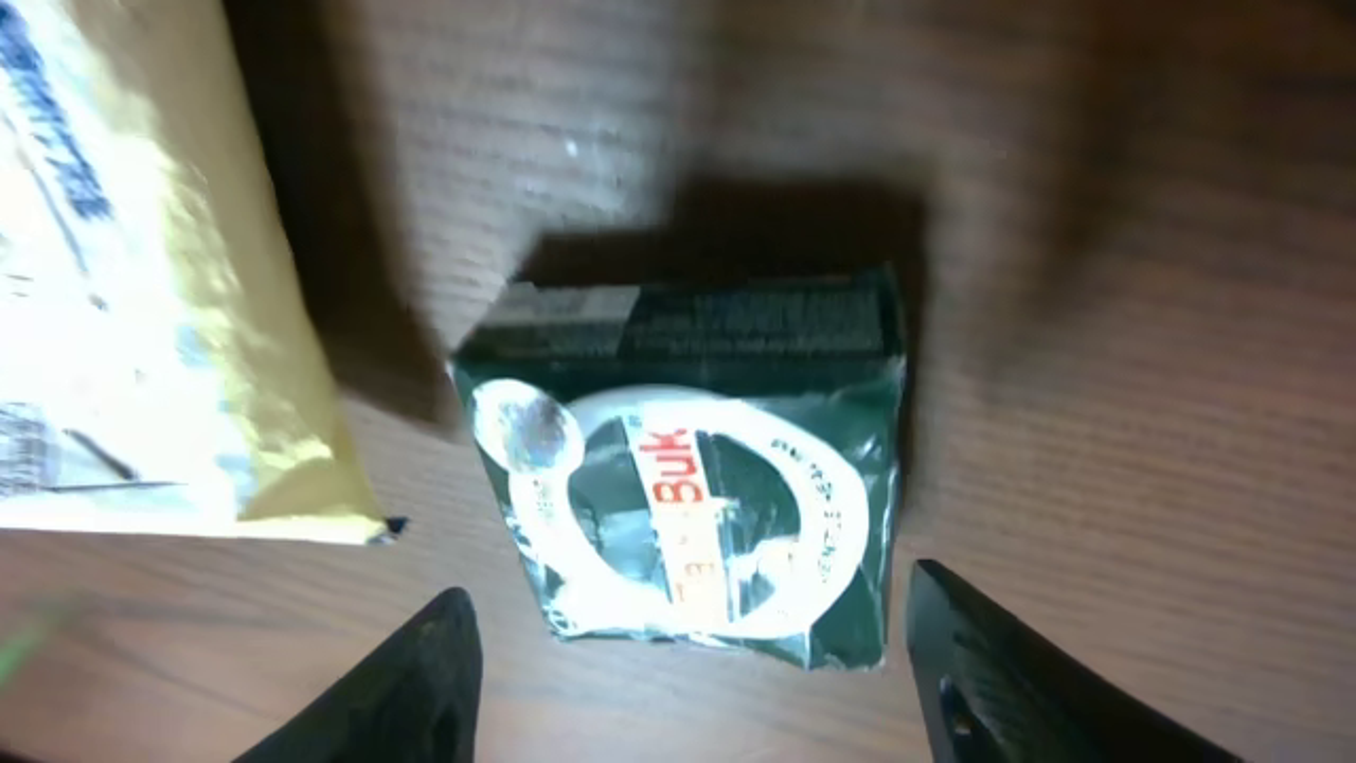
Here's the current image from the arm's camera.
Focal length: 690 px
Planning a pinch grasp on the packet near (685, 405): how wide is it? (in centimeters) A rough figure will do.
6

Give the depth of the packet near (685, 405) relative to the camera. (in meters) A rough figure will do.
0.09

